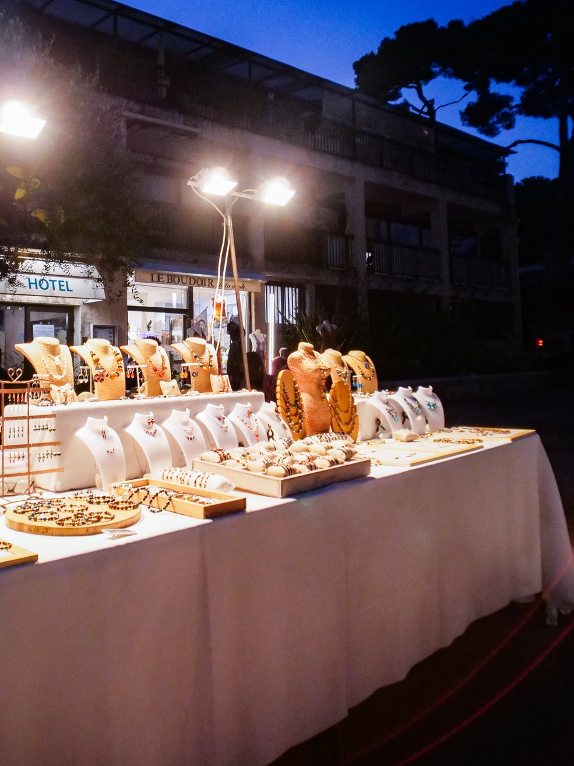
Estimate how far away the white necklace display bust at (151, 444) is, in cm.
247.1
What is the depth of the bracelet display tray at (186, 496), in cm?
181.3
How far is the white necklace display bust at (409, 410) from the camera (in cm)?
353.1
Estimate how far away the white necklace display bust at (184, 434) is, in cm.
268.6
